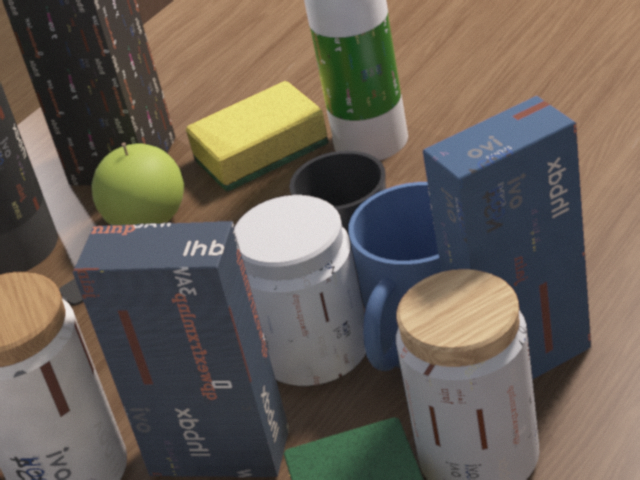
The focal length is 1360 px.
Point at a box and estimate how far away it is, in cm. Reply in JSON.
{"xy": [185, 347], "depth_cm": 76.9}
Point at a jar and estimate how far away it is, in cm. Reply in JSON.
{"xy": [468, 378], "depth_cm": 72.3}
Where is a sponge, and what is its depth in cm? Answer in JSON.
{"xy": [257, 135], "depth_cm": 106.7}
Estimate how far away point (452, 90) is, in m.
1.129
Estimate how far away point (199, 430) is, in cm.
81.3
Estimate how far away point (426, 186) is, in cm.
88.1
